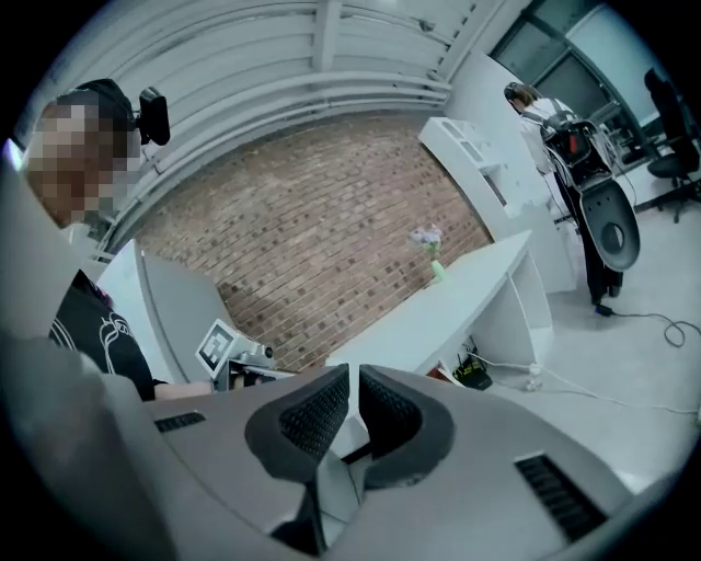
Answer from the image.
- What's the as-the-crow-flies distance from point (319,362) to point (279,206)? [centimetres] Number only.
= 109.8
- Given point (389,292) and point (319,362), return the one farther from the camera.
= point (389,292)
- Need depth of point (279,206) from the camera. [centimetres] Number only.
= 107.6
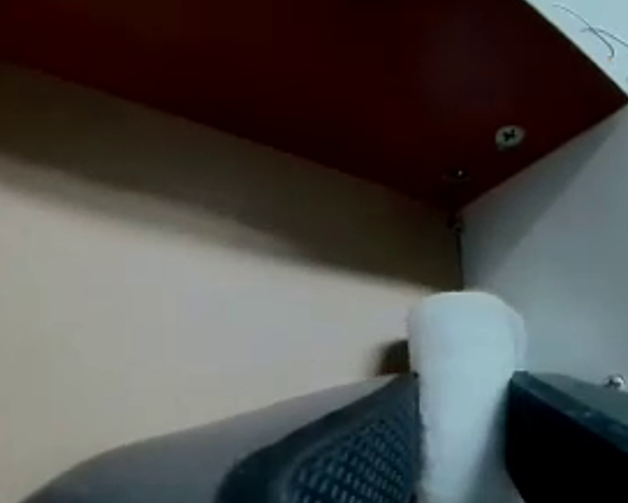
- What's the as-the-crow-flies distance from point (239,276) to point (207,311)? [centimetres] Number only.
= 2.0
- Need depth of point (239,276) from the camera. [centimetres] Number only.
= 16.1
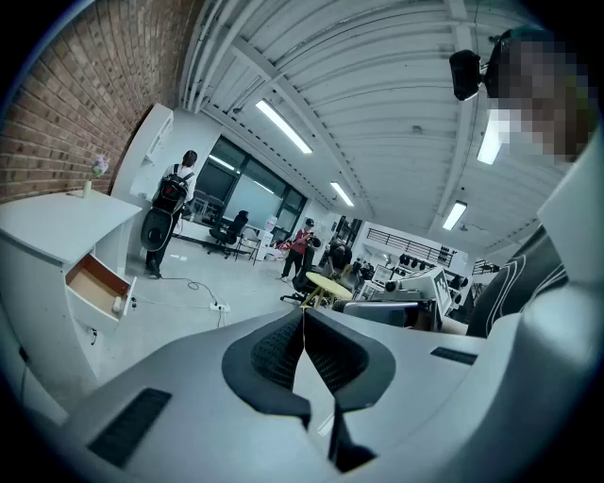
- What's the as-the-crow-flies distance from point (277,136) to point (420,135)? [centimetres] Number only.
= 288.8
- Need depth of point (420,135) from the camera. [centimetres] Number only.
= 140.1
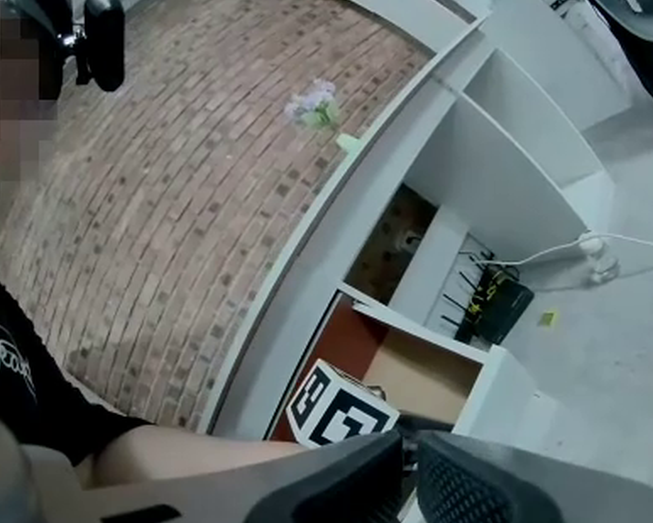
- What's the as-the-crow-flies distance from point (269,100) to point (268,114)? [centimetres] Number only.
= 7.6
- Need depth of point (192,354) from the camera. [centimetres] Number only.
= 93.0
